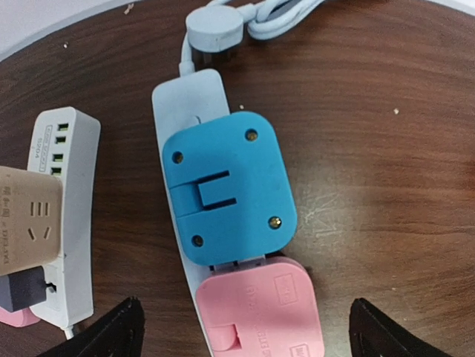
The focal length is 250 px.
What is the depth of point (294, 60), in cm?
16.1
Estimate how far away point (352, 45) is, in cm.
15.9
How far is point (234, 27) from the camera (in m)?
0.131
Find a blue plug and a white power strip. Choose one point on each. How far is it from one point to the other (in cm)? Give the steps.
Blue plug: pixel (233, 204), depth ≈ 11.0 cm
White power strip: pixel (64, 140), depth ≈ 14.2 cm
Gap in the image plane ≈ 12.7 cm
Depth gap = 14.2 - 11.0 = 3.2 cm
Total distance = √(gap in the image plane² + depth gap²) = √(12.7² + 3.2²) = 13.1 cm
